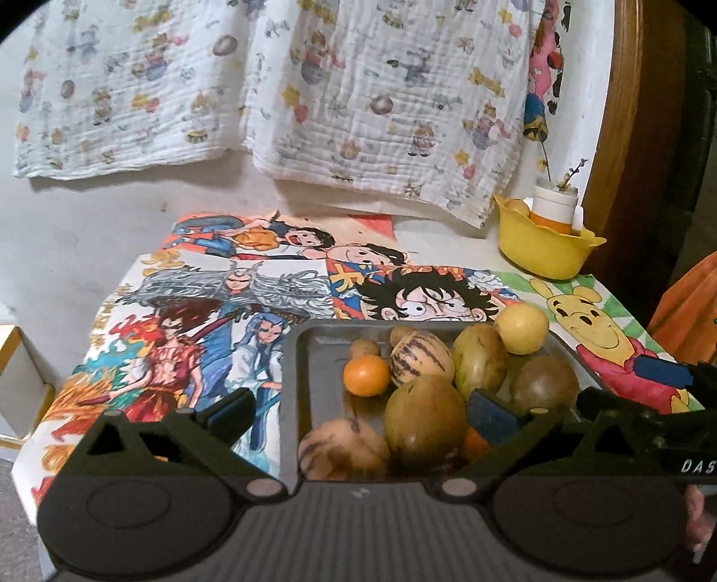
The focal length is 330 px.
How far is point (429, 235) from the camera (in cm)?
59.6
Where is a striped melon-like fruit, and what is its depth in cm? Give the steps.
Pixel: (419, 354)
Opposite edges: (390, 359), (450, 354)
Size in pixels = √((450 − 390)² + (359 − 354)²) = 60 px
True size ≈ 4.7 cm
Depth = focal length × true size ÷ size in pixels = 330 × 4.7 ÷ 60 = 25.9 cm
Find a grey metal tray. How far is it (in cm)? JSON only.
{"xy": [314, 396], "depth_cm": 24.8}
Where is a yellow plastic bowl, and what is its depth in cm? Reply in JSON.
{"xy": [549, 253], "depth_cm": 46.7}
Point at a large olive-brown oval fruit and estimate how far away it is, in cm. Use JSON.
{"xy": [424, 417], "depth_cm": 18.3}
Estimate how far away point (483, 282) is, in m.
0.467
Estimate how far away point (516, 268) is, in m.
0.541
